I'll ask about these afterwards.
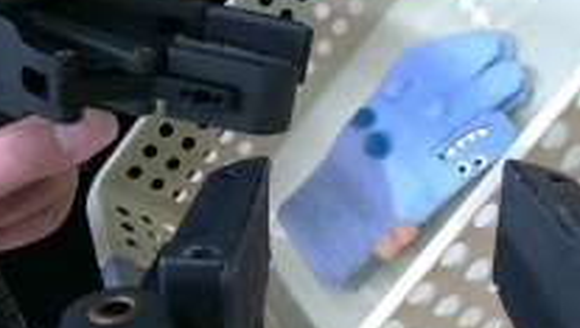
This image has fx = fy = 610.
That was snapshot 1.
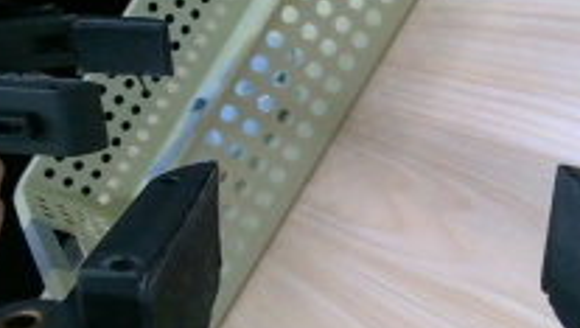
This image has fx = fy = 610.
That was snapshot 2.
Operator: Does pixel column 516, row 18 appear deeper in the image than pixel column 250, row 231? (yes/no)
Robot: no
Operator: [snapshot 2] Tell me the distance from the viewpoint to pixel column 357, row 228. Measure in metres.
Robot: 0.311 m
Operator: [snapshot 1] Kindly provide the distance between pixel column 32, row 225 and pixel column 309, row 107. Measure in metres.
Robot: 0.172 m
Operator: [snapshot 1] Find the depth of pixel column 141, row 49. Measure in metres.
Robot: 0.184 m
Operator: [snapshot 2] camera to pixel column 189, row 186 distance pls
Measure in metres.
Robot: 0.094 m
